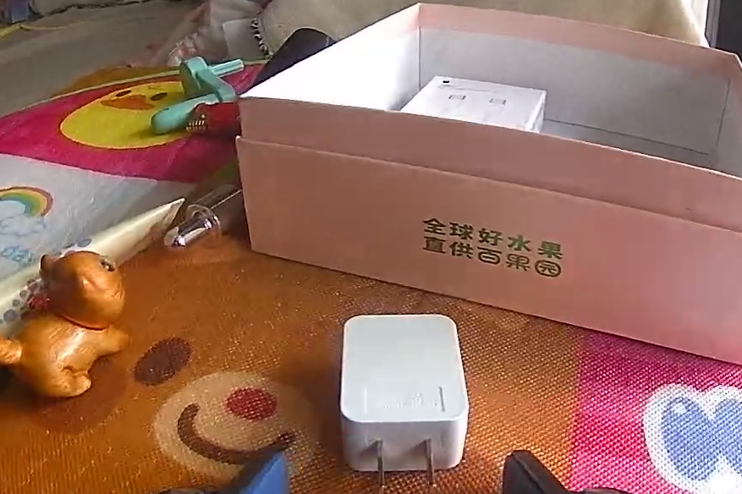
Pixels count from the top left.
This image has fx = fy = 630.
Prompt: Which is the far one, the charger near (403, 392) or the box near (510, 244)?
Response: box

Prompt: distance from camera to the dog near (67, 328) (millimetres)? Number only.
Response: 182

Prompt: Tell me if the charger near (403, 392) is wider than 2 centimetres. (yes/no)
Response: Yes.

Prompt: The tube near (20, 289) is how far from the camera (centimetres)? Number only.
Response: 20

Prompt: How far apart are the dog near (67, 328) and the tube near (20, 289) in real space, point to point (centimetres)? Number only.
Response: 4

